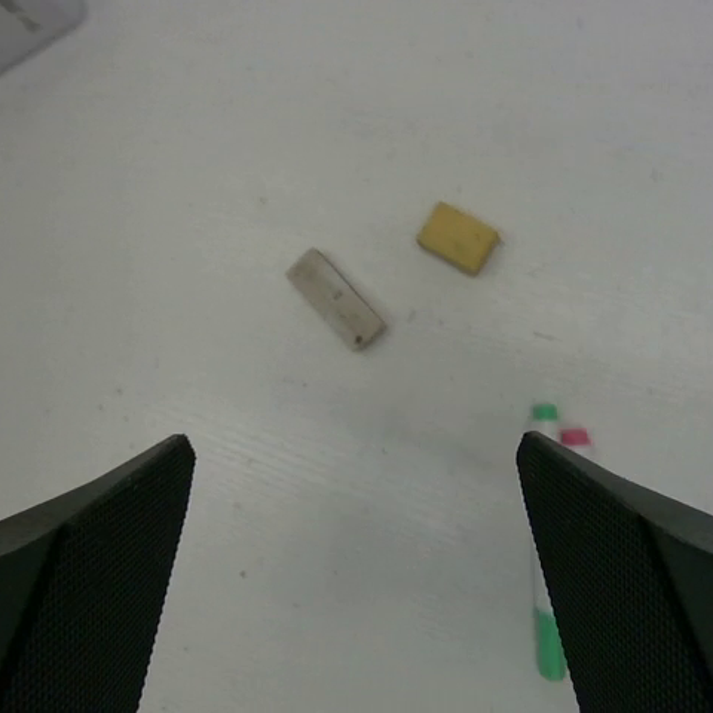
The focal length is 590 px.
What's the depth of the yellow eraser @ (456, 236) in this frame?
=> 0.270 m.
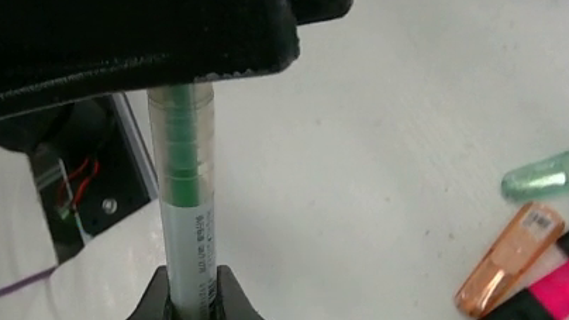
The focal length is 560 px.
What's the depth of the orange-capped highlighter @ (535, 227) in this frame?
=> 0.347 m.
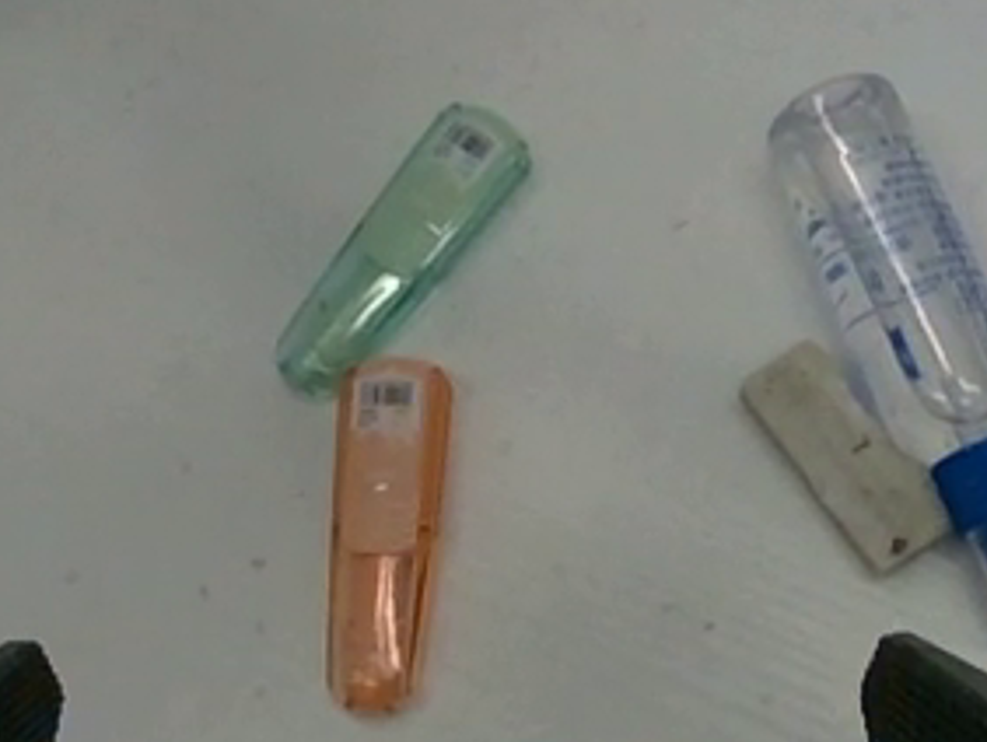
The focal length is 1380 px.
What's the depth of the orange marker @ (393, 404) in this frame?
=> 0.330 m.
